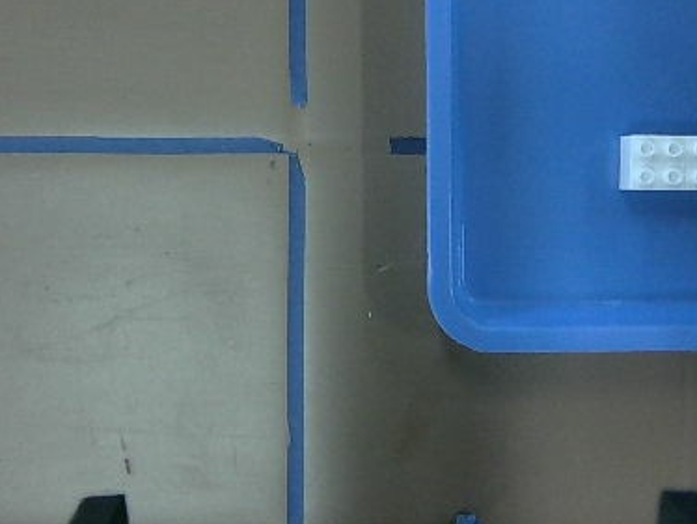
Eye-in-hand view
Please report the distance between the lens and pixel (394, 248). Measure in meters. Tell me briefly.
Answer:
Pixel (394, 248) has a depth from the camera of 0.523 meters.
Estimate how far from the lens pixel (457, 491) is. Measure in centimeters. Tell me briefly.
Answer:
In camera coordinates, pixel (457, 491) has a depth of 53.9 centimeters.
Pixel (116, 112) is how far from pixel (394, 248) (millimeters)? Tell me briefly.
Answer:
The distance of pixel (394, 248) from pixel (116, 112) is about 186 millimeters.
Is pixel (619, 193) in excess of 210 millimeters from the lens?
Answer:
Yes.
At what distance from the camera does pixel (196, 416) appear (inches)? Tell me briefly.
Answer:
The distance from the camera to pixel (196, 416) is 20.9 inches.
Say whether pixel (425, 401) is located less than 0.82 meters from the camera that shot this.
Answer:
Yes.
